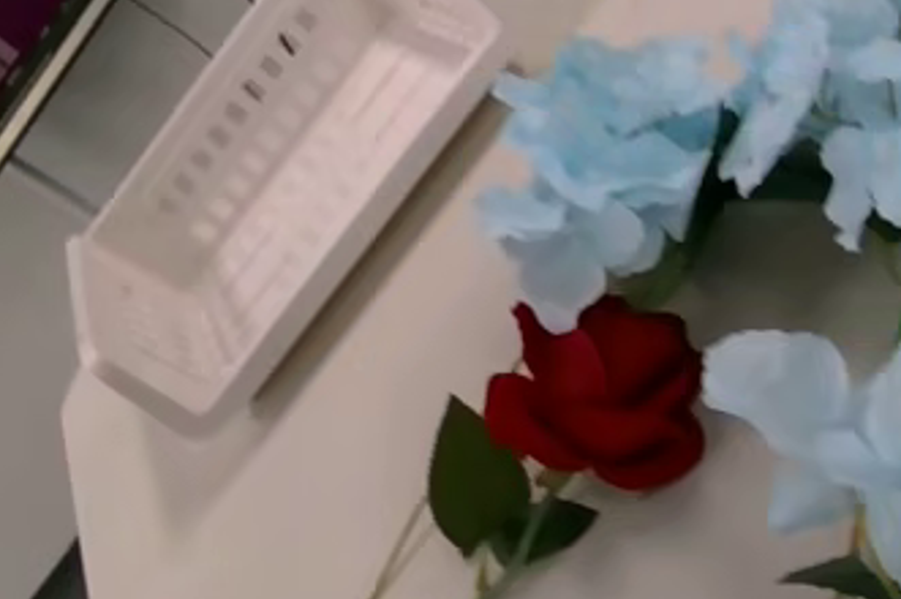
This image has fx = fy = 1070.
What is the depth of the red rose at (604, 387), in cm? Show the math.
Real span: about 6.7 cm
Edge pixels: (581, 469), (627, 307)
Apparent span = sqrt((627 - 581)^2 + (469 - 307)^2) = 168 px
Depth = focal length * real span / apparent span = 1070 * 6.7 / 168 = 42.7 cm
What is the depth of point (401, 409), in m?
0.605
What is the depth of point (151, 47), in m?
2.417
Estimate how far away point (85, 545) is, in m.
0.852
